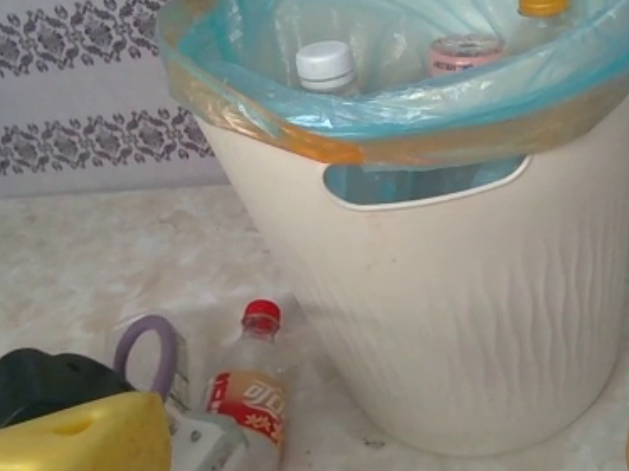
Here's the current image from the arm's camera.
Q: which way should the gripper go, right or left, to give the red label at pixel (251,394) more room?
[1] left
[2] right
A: [2] right
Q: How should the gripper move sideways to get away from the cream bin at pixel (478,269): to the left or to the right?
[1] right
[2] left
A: [2] left
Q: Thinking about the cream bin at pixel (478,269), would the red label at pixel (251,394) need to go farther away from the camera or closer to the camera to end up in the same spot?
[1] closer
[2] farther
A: [1] closer
